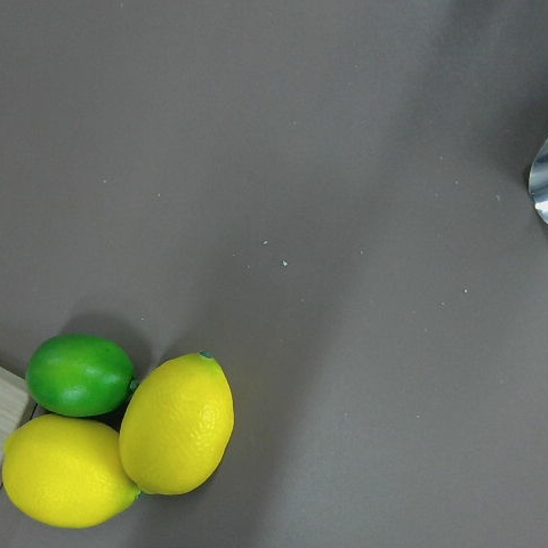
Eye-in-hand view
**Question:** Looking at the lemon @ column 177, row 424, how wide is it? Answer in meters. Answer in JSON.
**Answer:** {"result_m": 0.066}

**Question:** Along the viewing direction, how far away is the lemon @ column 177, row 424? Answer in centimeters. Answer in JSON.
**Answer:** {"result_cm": 31.1}

